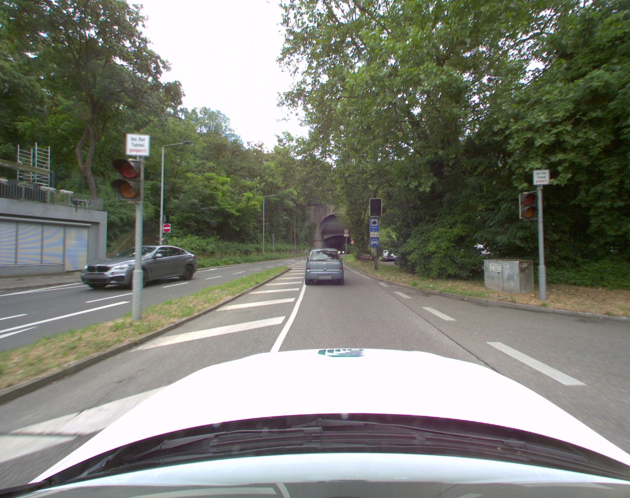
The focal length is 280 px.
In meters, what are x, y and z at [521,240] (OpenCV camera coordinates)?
(6.79, -0.27, 8.74)

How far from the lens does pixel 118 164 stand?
549 cm

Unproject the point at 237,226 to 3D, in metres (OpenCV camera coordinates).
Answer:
(-8.40, -2.51, 31.90)

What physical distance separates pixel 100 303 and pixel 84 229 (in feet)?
43.6

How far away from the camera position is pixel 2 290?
1197 cm

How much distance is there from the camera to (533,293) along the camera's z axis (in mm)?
8056

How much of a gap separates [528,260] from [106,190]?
25947 mm

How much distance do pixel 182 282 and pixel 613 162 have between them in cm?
1551

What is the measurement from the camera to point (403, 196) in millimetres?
14915

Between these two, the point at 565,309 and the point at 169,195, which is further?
the point at 169,195

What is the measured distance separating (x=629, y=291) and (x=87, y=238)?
2582cm

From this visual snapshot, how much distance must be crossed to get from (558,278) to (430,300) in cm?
472

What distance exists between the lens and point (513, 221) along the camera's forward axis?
9388 millimetres

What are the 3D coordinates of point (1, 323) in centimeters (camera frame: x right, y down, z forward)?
(-661, 155, 659)

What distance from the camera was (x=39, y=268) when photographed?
54.7ft

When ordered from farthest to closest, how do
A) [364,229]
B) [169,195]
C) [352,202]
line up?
[169,195] → [364,229] → [352,202]

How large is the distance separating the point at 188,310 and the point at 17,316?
4169mm

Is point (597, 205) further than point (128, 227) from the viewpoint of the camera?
No

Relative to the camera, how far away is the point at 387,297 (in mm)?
8964

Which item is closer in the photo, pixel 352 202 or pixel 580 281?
pixel 580 281

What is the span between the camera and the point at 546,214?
347 inches

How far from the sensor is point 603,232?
25.5ft

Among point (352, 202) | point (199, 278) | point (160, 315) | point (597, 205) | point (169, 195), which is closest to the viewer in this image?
point (160, 315)
